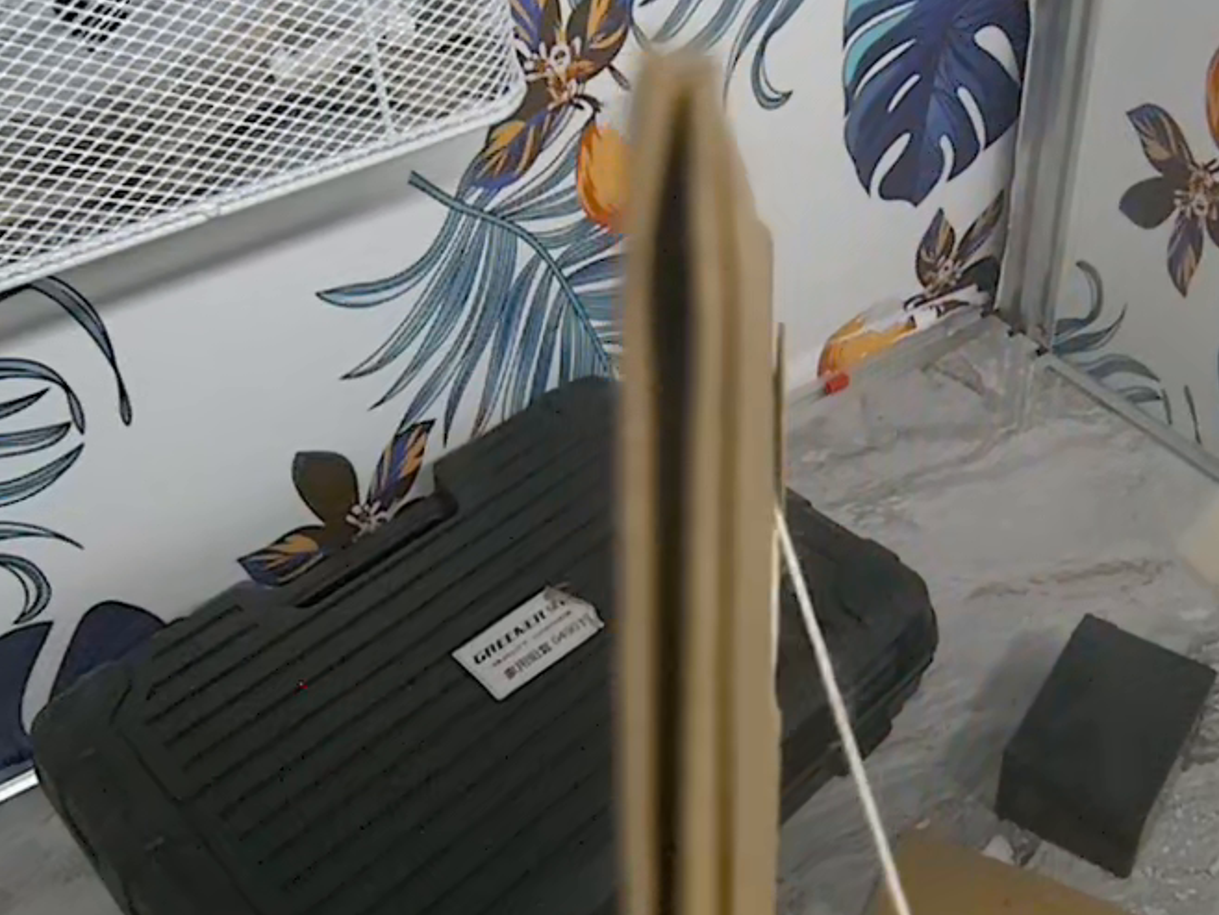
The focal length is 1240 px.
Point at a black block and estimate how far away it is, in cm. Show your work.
Pixel: (1090, 762)
Edges: (1054, 844), (1144, 641)
Size in the image = sqrt((1144 - 1054)**2 + (844 - 641)**2) = 222 px
Actual size ~ 11.1 cm
Distance = focal length * actual size / size in the image = 1240 * 11.1 / 222 = 62.0 cm
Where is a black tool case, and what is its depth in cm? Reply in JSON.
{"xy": [349, 823], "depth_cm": 52.7}
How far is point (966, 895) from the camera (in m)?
0.582
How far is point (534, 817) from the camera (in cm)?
52.6
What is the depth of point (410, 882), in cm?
50.7
